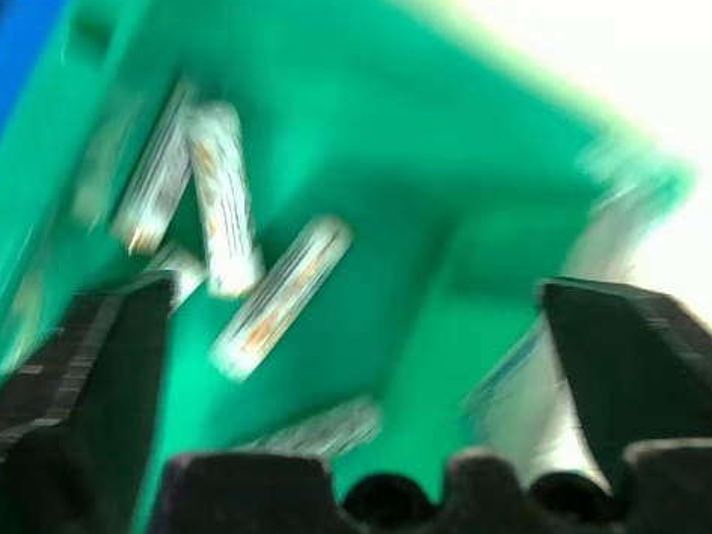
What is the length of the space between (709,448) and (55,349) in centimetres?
6.8

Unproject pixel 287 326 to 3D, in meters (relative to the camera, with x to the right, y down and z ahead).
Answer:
(-0.024, 0.021, 0.206)

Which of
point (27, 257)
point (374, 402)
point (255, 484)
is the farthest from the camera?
point (374, 402)

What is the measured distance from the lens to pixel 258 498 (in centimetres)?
5.1

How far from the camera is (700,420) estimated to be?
2.65 inches

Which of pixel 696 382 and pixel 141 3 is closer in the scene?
pixel 696 382

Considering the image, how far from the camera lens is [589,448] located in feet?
0.29

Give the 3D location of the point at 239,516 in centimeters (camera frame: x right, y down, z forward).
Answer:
(-1.0, 2.1, 4.9)

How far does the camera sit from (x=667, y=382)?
0.07 metres

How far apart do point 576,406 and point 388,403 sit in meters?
0.13

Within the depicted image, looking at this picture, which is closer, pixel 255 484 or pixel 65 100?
pixel 255 484

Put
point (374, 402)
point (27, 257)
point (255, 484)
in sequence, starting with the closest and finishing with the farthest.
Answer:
point (255, 484), point (27, 257), point (374, 402)

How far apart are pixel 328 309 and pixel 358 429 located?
0.145 feet

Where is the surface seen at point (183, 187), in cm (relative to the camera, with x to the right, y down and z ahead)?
(-5.4, -2.5, 18.3)

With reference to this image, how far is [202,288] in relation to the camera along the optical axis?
19.6 centimetres

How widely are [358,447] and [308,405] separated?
23mm

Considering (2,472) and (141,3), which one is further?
(141,3)

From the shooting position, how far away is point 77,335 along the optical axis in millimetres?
68

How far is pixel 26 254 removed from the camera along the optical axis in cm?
9.7

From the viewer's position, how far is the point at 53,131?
0.310 feet

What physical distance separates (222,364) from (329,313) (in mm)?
42

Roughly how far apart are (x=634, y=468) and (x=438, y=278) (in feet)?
0.56

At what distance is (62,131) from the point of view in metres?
0.10
